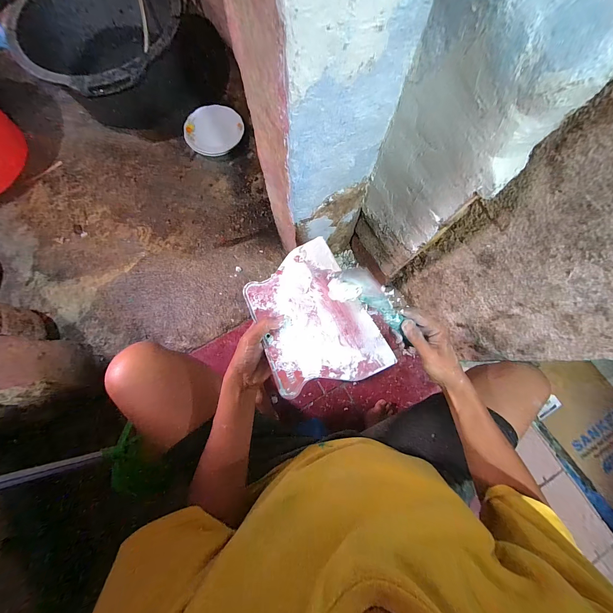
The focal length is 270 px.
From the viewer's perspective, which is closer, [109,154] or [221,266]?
[221,266]

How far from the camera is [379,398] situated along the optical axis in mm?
761

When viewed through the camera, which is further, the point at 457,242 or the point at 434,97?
the point at 457,242

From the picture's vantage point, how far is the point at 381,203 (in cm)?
57.0

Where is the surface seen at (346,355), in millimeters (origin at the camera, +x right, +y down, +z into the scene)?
(49, 59, 331)

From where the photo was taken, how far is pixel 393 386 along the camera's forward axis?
2.566 ft

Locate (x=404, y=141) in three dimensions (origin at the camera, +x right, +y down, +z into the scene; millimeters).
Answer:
(149, -251, 413)

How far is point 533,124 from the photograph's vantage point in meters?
0.277

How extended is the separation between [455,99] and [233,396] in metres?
0.456

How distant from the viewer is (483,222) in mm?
433

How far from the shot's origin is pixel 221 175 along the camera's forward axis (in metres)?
0.966

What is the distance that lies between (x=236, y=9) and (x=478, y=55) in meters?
0.252

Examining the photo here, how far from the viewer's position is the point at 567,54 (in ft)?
0.756

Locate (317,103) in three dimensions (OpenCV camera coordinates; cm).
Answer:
(1.3, -23.3, 31.1)

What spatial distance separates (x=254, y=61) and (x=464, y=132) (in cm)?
26.3

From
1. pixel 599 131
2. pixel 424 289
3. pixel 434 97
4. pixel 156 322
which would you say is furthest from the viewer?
pixel 156 322

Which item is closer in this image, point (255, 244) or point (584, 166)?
point (584, 166)

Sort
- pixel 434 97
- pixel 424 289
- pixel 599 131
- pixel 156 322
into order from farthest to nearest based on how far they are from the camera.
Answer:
pixel 156 322 → pixel 424 289 → pixel 434 97 → pixel 599 131

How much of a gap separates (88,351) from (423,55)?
0.958 metres

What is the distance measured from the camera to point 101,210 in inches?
36.18

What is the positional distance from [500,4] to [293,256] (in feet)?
1.031

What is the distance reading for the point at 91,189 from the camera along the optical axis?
0.935 metres

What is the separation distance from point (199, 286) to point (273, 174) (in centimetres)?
46.2
